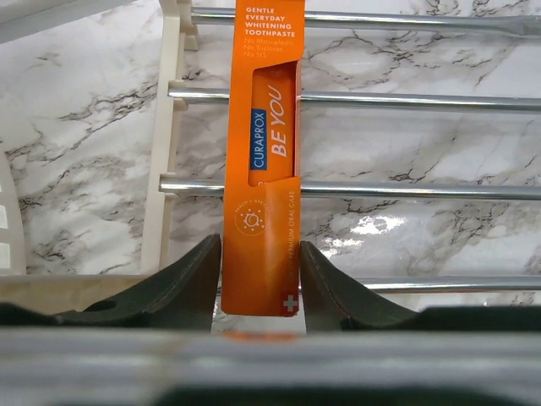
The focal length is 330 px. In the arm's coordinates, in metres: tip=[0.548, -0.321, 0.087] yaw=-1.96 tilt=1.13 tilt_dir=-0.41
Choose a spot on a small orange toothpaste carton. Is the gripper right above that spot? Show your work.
Small orange toothpaste carton: at (262, 198)
Going straight down, the gripper lands at: (258, 248)
Error right in the image ≈ 0.001 m
Error up in the image ≈ 0.021 m
Image right, in the arm's axes = (cos(yaw), sin(yaw)) = (cos(-1.96), sin(-1.96)) = (-0.379, -0.925)
Image up, in the arm's axes = (-sin(yaw), cos(yaw)) = (0.925, -0.379)
Move = error right × image right + error up × image up = 0.001 × (-0.379, -0.925) + 0.021 × (0.925, -0.379) = (0.019, -0.009) m
New position = tip + move = (0.548, -0.321) + (0.019, -0.009) = (0.567, -0.330) m
Distance to move = √(0.019² + (-0.009)²) = 0.021 m
Lined up (within 0.02 m)? 0.021 ≥ 0.02, so no
